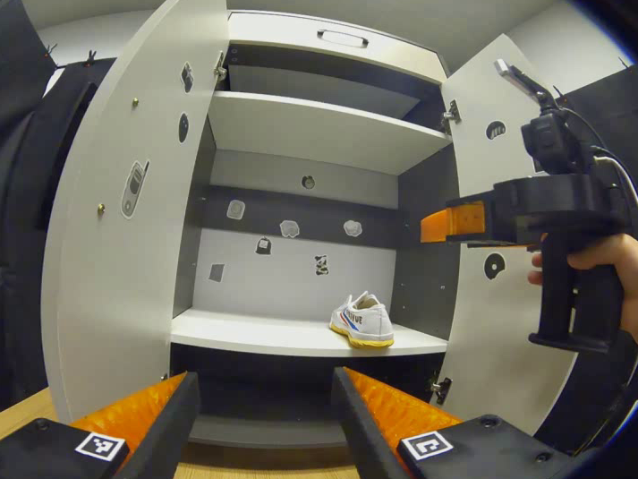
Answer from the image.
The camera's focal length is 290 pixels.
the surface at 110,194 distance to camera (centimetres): 14.9
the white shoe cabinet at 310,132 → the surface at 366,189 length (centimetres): 23.3
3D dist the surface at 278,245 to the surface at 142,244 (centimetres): 43.1
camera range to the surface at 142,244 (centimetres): 21.8
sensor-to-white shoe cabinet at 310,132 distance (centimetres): 53.4
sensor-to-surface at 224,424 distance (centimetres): 36.4
